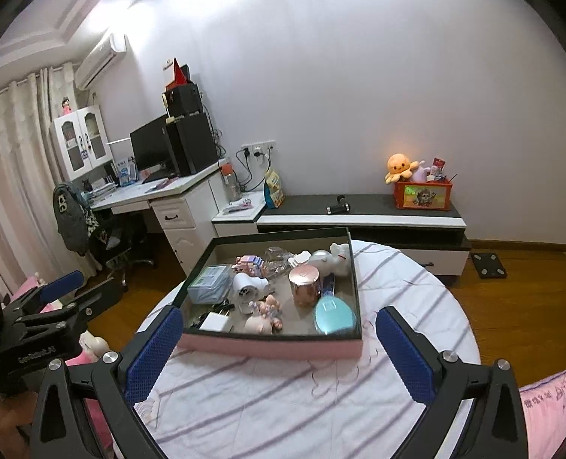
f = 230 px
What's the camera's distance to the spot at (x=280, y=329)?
12.2in.
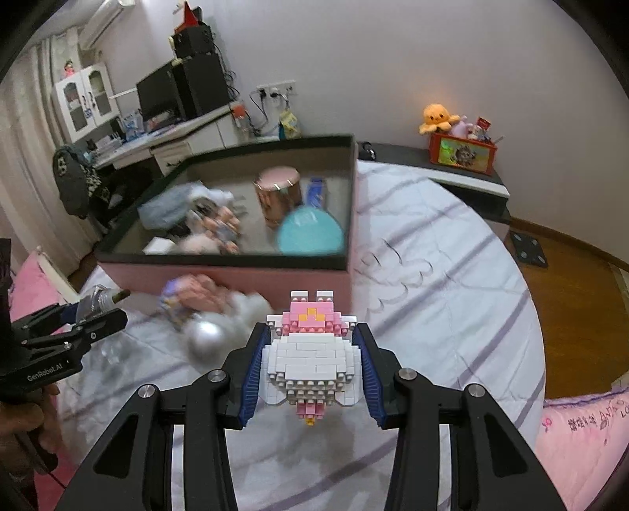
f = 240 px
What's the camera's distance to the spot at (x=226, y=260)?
6.2in.
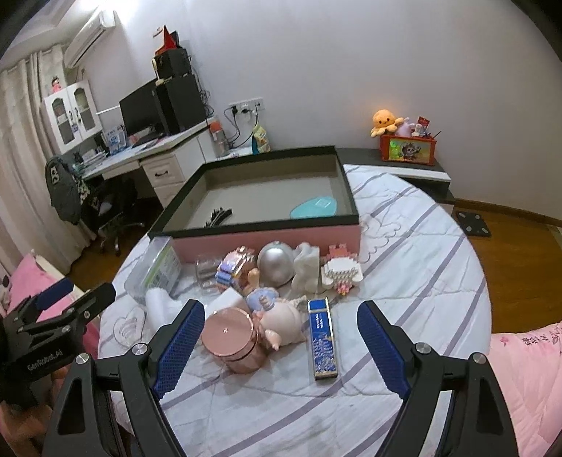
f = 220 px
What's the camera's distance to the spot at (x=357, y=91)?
44.3in.
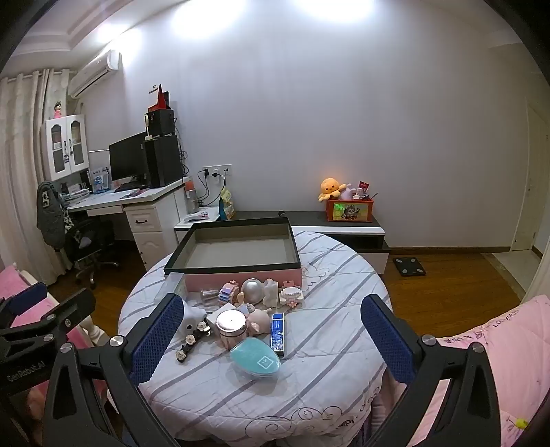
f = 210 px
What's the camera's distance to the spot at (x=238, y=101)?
53.2in.
